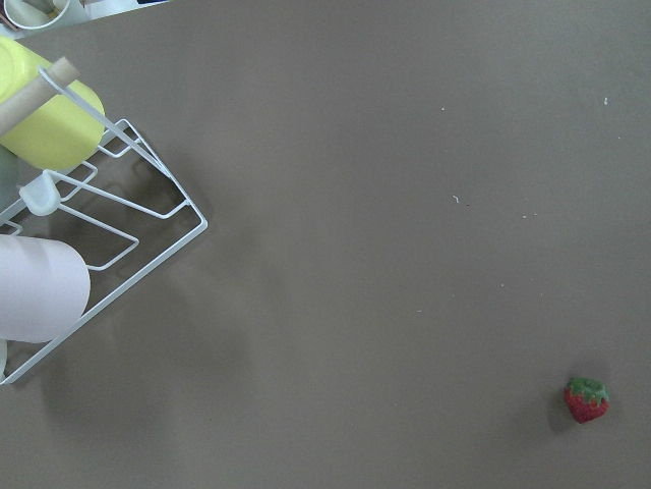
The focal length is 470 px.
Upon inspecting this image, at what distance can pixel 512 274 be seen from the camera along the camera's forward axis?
407 millimetres

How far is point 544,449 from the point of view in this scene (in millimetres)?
380

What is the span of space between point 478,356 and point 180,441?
0.857 ft

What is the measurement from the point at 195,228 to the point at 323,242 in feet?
0.376

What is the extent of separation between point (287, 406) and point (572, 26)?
436 mm

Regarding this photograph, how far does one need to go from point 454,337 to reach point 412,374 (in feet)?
0.154

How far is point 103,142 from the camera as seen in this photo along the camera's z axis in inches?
17.60

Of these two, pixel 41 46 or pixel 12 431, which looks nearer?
pixel 12 431

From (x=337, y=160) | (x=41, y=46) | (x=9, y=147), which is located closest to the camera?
(x=9, y=147)

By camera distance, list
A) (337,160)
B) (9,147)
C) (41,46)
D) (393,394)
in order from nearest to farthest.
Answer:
(9,147)
(393,394)
(337,160)
(41,46)

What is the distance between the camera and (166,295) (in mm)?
424

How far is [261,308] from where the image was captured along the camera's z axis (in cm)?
41.6

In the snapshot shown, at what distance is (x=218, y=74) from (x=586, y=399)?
1.403ft

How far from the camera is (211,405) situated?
40.3 centimetres

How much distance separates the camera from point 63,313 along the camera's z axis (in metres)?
0.324

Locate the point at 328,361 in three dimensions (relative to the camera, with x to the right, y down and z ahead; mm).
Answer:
(2, 97, 404)

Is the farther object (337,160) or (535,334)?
(337,160)

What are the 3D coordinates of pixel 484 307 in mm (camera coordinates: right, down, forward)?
(135, 51, 404)

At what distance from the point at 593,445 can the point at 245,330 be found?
0.300 m

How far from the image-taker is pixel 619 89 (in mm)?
431

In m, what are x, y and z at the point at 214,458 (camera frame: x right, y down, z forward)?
(-0.093, 0.177, 0.395)

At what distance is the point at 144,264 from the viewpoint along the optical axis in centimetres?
42.9
